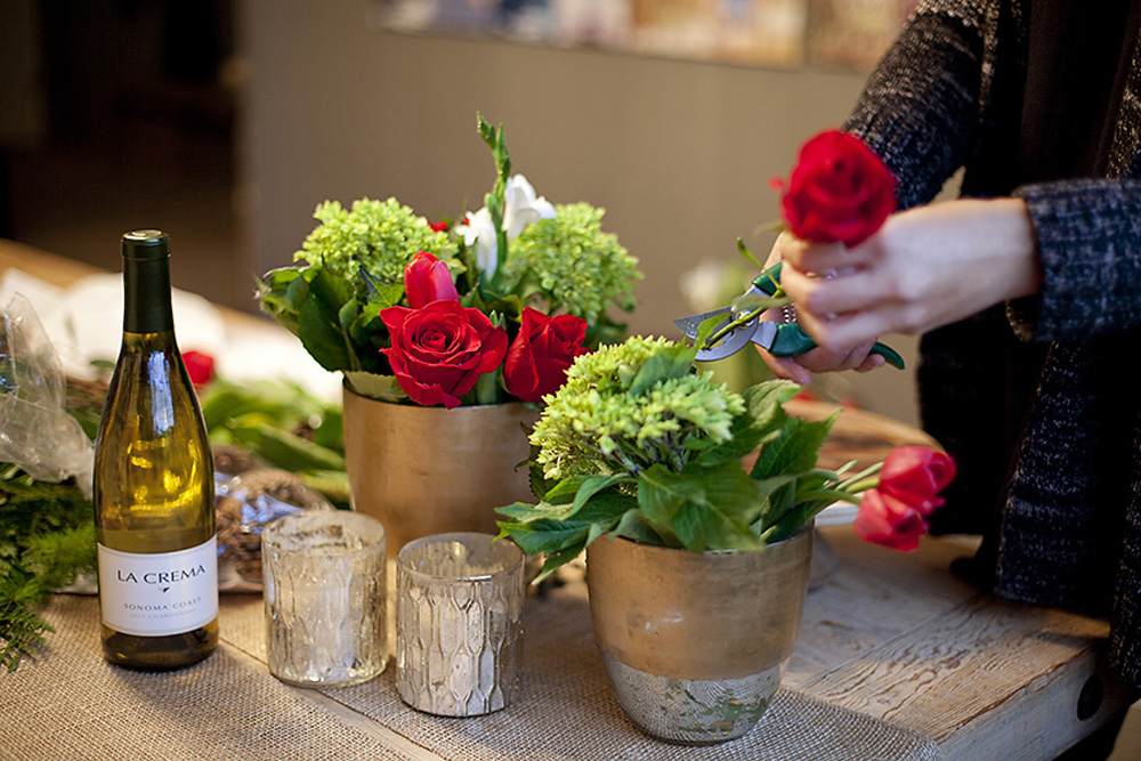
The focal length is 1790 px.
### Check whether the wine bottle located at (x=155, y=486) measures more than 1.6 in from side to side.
Yes.

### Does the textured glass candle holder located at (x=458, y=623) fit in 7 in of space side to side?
Yes.

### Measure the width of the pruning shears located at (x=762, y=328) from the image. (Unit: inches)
2.1

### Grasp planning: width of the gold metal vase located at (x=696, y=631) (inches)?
5.0

